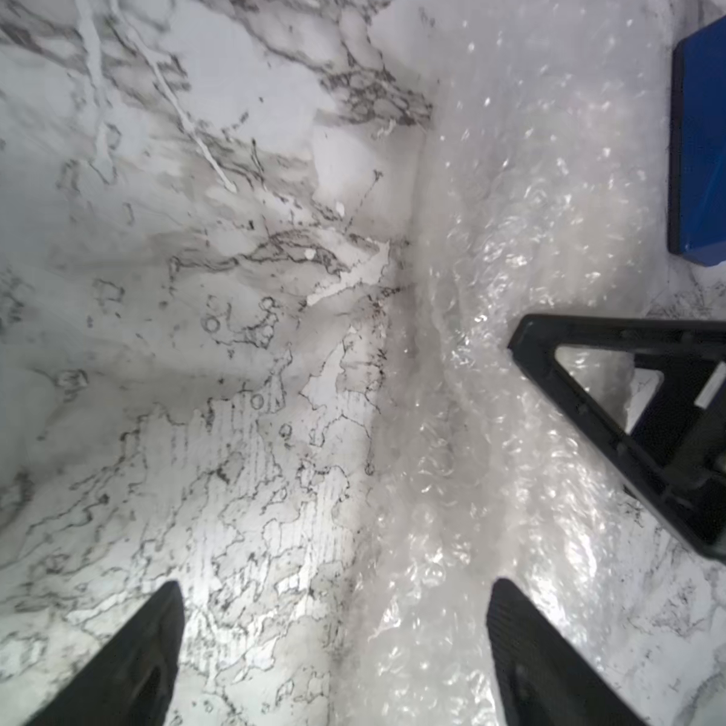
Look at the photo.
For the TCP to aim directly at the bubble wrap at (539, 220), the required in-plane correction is 8.7 cm right and 6.4 cm up.
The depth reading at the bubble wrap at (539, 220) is 16.6 cm.
